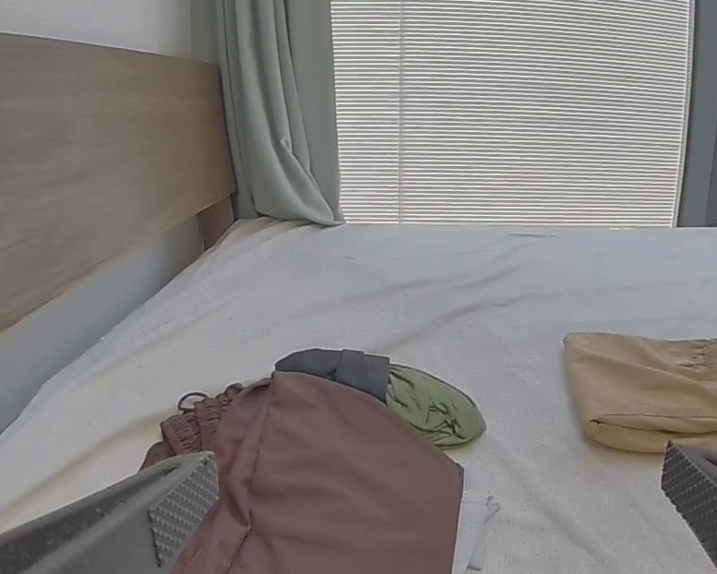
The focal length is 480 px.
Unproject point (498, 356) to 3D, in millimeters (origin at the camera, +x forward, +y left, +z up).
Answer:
(715, -212, -110)

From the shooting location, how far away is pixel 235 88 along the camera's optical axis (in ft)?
4.162

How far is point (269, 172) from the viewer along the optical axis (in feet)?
4.402

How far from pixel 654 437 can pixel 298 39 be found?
50.00 inches

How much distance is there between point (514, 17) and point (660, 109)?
24.85 inches

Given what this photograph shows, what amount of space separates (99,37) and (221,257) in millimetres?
549

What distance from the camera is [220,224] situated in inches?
54.54

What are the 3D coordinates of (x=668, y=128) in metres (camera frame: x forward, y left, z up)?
(1.431, -1.110, 0.552)

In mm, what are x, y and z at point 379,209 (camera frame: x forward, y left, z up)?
(1572, -68, 258)

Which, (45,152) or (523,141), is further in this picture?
(523,141)

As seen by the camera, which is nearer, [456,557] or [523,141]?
[456,557]

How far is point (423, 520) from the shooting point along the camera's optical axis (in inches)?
16.29

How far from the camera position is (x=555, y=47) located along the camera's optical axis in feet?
4.481

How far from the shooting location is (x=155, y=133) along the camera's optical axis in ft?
3.223

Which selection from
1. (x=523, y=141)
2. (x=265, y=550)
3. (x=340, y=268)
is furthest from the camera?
(x=523, y=141)

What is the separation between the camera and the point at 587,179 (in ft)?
4.978

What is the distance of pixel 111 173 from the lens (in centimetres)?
83.5

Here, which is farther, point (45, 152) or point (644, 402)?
point (45, 152)

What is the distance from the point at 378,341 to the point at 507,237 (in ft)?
2.310

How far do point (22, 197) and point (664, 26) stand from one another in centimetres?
186.7

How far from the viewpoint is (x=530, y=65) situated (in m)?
1.391

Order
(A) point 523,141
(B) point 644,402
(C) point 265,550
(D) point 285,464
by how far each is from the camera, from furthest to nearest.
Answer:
(A) point 523,141
(B) point 644,402
(D) point 285,464
(C) point 265,550

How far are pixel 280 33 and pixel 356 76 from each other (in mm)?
309
